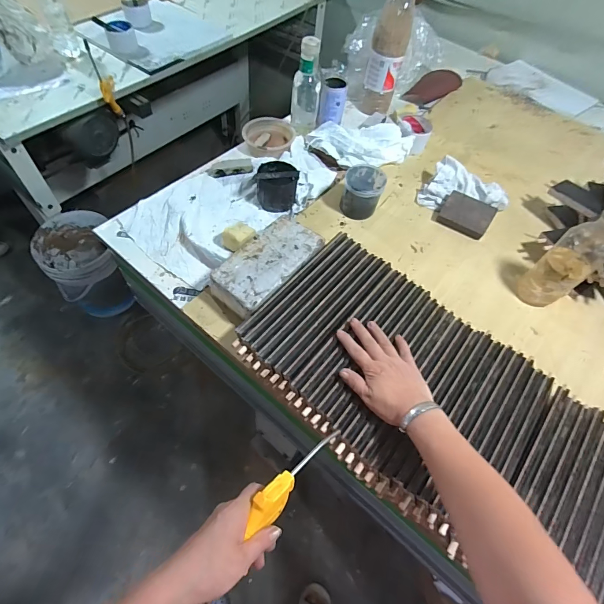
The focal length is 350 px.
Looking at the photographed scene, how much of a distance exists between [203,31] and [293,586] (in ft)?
6.037

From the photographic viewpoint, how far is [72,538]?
1087mm

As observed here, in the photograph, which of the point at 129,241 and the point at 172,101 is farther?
the point at 172,101

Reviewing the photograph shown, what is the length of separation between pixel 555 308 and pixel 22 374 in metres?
1.814

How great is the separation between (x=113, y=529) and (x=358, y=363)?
1149 mm

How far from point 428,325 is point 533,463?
0.757ft

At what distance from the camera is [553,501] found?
46.4 centimetres

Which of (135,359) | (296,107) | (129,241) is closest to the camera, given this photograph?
(129,241)

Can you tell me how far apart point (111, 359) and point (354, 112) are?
1348mm

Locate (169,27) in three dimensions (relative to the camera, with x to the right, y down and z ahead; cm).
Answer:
(-43.8, -89.3, 116.9)

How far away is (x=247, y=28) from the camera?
1241 millimetres

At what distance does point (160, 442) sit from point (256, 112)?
175.7cm

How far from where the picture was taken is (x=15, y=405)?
1.307 meters

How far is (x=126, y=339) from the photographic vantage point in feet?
5.074

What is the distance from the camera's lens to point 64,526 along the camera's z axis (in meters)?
1.100

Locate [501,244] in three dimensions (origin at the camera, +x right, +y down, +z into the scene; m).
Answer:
(0.416, -0.118, 0.777)

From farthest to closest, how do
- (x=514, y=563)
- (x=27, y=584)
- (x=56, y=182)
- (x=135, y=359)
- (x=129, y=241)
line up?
(x=135, y=359) → (x=56, y=182) → (x=27, y=584) → (x=129, y=241) → (x=514, y=563)

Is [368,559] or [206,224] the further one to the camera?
[368,559]

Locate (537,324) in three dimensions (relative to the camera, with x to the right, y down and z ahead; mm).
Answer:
(434, 43, 684)

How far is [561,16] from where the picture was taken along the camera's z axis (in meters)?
1.174

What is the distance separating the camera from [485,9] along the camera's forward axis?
50.43 inches

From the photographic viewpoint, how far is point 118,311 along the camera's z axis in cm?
158.0

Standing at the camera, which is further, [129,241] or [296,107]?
[296,107]
